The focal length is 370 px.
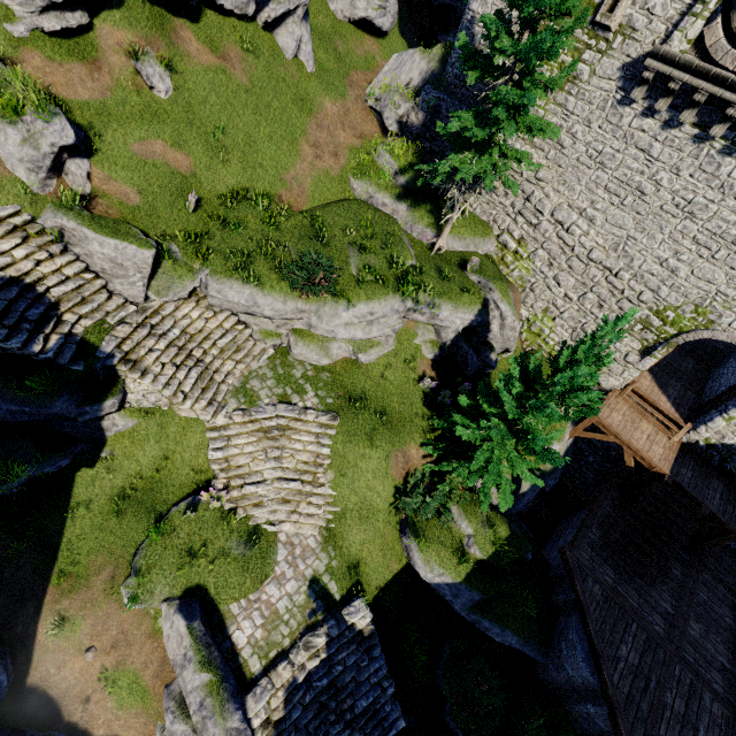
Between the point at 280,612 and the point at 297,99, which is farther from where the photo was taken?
the point at 297,99

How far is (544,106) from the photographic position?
1438cm

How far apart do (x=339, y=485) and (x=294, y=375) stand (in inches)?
169

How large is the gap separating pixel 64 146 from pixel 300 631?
604 inches

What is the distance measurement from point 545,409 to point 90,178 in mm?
15163

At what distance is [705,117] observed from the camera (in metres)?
11.5

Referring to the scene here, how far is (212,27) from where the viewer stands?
14094mm

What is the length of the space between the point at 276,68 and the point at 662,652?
2593cm

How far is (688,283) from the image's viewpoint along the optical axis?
527 inches

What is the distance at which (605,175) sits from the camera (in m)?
13.9

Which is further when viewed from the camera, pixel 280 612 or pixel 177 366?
pixel 177 366

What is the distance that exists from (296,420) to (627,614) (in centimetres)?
1276

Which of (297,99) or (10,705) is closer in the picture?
(10,705)

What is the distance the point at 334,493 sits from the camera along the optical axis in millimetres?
12625

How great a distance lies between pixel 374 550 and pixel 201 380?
322 inches

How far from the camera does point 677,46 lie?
1120 cm

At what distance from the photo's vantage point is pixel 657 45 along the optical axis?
36.9 ft

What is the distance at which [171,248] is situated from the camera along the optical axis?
1223cm

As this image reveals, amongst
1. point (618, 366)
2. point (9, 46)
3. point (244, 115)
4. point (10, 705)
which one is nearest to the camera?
point (10, 705)

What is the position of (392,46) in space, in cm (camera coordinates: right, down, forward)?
(144, -1874, 2145)

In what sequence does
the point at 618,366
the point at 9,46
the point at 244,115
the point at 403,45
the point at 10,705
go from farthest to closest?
the point at 403,45 → the point at 618,366 → the point at 244,115 → the point at 9,46 → the point at 10,705

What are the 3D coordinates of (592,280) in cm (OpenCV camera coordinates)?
(932, -365, 1526)

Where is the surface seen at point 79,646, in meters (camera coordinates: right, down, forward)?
(-7.85, 7.60, 10.02)
